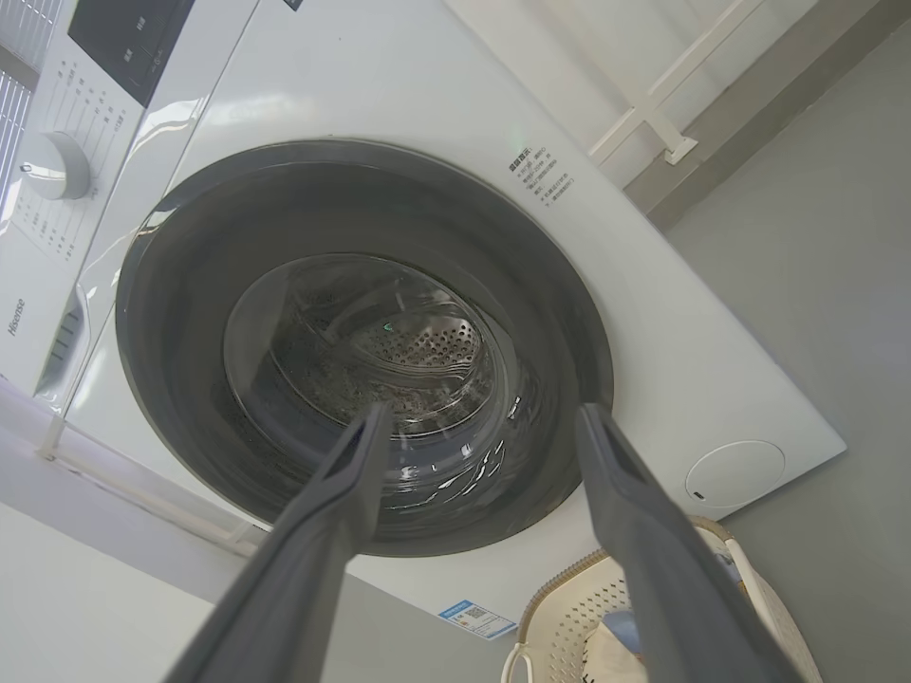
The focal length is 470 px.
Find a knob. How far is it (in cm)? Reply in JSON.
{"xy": [55, 169], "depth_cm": 37.2}
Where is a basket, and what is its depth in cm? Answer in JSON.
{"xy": [582, 594], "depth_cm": 57.4}
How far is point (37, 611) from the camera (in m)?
1.410
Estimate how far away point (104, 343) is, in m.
0.482
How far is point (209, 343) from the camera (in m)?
0.461
